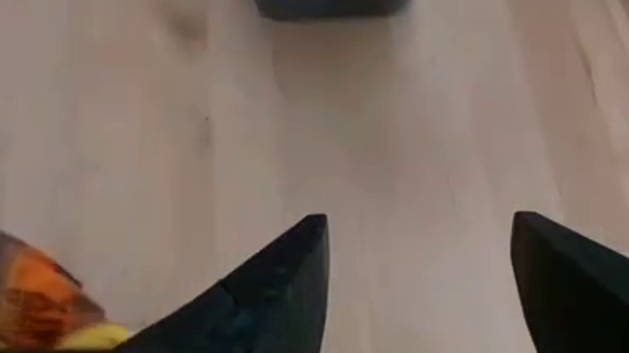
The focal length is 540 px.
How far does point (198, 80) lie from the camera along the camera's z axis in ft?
1.306

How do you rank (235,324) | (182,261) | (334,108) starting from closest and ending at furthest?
(235,324) → (182,261) → (334,108)

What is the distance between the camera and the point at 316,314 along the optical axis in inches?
3.71

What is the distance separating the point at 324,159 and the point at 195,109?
99 millimetres

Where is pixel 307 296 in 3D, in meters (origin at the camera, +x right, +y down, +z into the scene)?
(-0.001, 0.019, 0.086)

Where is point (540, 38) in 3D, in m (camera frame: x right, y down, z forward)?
(0.175, -0.106, 0.397)

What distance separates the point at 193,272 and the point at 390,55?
0.207m

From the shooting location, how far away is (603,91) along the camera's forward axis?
1.248 feet

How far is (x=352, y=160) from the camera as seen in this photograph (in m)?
0.373

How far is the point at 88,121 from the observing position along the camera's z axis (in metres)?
0.391

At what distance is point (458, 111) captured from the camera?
38.1cm

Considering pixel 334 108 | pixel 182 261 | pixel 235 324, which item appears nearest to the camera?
pixel 235 324

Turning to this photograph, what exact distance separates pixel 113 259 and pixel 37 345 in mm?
63

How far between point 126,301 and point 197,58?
176 mm

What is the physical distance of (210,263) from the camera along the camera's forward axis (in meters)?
0.355

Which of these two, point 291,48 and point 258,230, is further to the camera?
point 291,48

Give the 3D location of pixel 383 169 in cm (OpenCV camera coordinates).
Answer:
(4.9, -0.5, 37.0)

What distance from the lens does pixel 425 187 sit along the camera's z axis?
364 millimetres

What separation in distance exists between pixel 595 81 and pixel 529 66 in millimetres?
51

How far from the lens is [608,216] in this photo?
0.351 metres

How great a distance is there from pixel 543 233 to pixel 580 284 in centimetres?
1.6

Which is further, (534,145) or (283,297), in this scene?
(534,145)

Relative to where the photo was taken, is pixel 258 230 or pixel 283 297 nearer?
pixel 283 297
